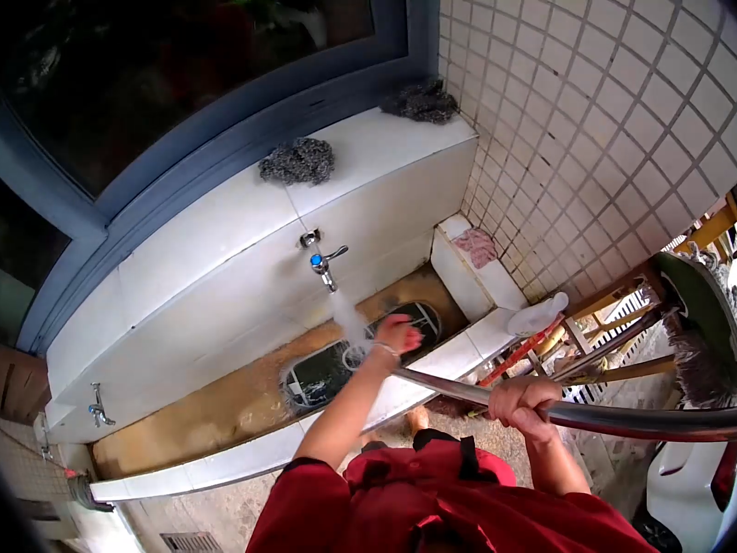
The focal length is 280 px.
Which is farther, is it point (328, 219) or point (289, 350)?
point (289, 350)

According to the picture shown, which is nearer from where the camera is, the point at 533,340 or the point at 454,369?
the point at 454,369

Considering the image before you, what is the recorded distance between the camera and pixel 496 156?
489 mm

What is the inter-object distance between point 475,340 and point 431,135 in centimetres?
45.9

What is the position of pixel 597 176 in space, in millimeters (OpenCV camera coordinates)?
(322, -140, 283)

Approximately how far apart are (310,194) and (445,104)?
312 millimetres

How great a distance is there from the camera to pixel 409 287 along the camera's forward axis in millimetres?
956

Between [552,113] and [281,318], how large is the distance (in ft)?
2.580

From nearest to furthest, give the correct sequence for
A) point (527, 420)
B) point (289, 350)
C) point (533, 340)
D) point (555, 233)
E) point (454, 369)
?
point (527, 420) < point (555, 233) < point (454, 369) < point (533, 340) < point (289, 350)

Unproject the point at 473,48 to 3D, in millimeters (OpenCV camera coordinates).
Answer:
(175, -394, 345)

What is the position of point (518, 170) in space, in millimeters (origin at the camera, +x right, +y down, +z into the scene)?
(278, -197, 449)

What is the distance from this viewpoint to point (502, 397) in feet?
0.832

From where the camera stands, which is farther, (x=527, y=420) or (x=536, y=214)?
(x=536, y=214)

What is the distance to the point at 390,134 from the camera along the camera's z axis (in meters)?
0.481

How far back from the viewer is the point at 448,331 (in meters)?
0.894

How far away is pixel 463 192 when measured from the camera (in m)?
0.680

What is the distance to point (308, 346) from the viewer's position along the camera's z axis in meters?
0.908

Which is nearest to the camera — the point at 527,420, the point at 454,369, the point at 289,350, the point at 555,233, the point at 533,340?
the point at 527,420

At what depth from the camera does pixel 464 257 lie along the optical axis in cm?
69.9

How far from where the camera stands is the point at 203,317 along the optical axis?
56.0 centimetres

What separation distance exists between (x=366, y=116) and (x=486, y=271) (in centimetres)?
46.6

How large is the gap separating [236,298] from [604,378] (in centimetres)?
96.3

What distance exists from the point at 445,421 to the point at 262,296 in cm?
107.4
